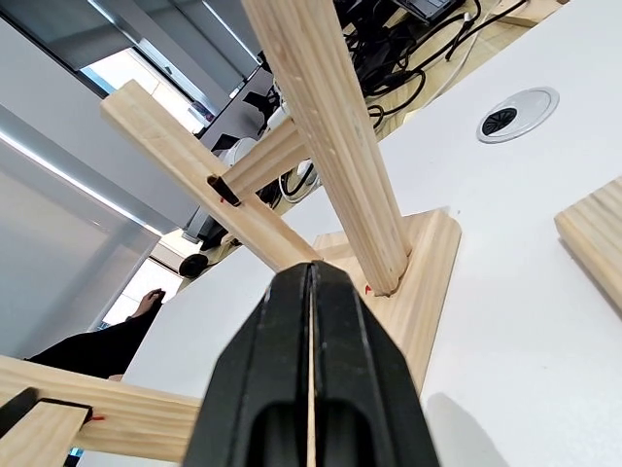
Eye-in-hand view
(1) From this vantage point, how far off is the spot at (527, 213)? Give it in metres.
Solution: 0.181
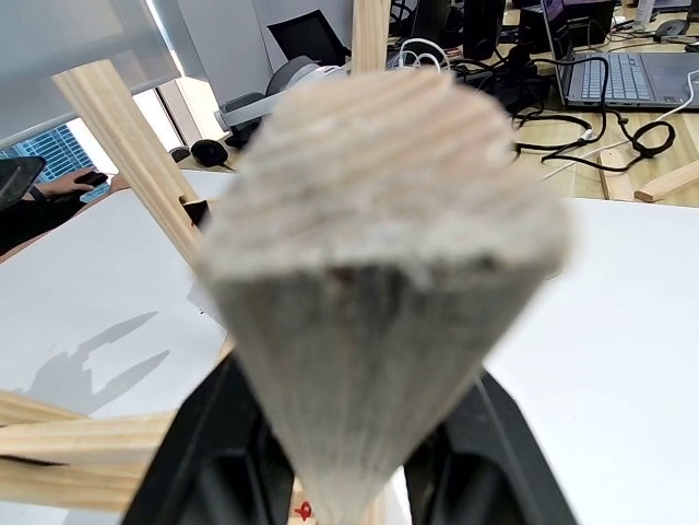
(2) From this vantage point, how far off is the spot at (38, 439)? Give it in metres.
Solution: 0.108
